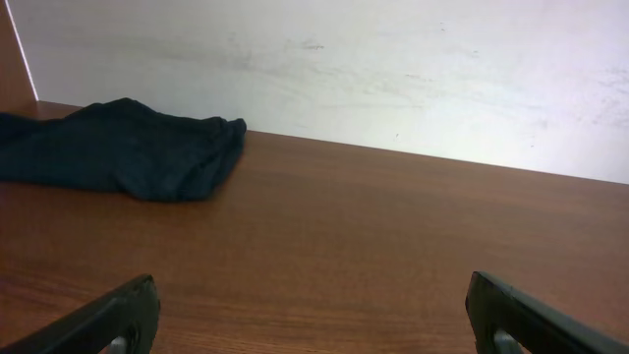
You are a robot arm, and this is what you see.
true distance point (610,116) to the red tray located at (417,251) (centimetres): no red tray in view
